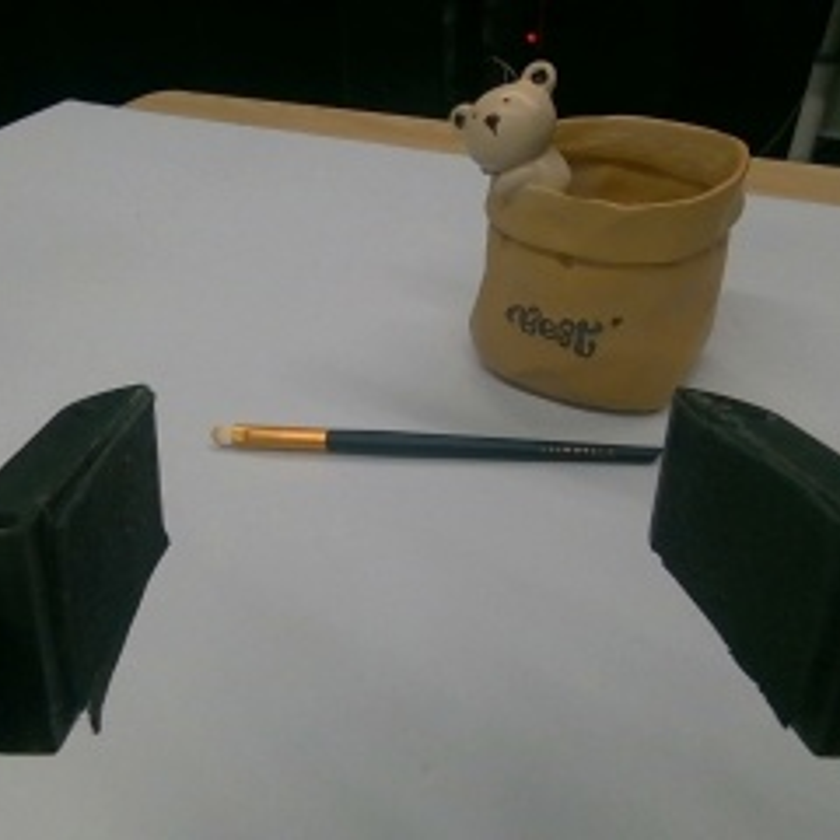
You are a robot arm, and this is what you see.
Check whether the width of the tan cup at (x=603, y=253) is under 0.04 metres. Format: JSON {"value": false}
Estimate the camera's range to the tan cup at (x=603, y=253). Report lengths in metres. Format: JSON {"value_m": 0.223}
